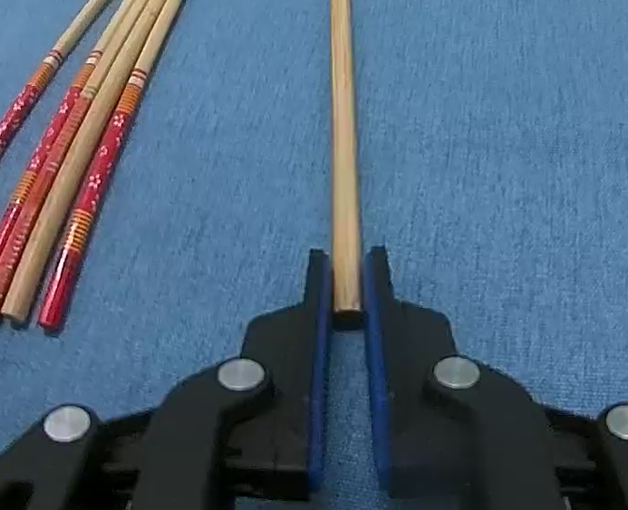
From where the picture was taken, pixel (x=33, y=349) is about 0.13 m away.
Weighing pixel (x=479, y=64) against pixel (x=316, y=380) for camera distance, the nearer is pixel (x=316, y=380).
Pixel (x=33, y=349) and pixel (x=29, y=4) sit about 0.17 m from each other.
